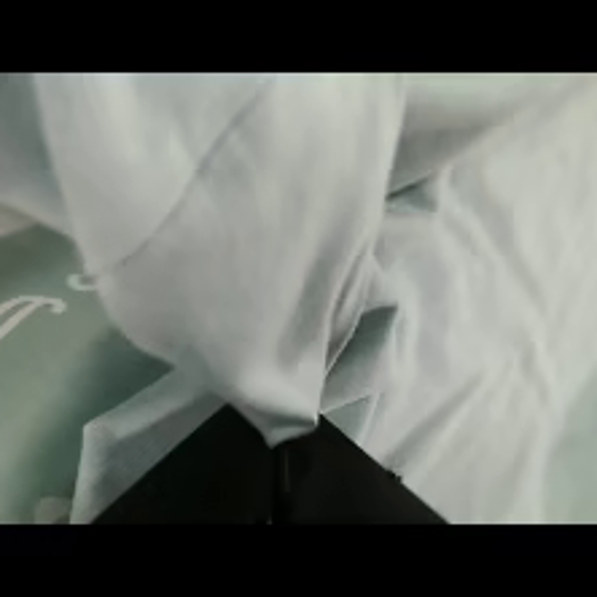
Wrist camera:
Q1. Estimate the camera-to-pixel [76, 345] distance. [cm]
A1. approximately 16.0 centimeters

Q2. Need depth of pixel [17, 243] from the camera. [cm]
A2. approximately 14.4 centimeters

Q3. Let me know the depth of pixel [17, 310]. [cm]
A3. approximately 14.9 centimeters

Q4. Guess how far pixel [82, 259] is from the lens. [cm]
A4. approximately 15.4 centimeters

